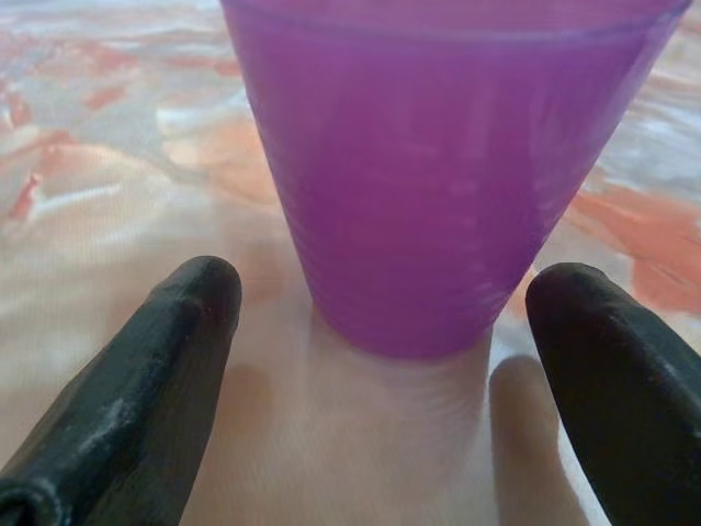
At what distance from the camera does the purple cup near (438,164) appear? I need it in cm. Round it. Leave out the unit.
6
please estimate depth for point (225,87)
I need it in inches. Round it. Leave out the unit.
9
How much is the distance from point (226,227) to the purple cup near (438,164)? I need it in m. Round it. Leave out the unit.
0.11
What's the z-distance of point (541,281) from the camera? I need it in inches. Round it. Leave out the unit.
4
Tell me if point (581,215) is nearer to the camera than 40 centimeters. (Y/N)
Y
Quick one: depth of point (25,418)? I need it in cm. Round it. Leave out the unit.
10
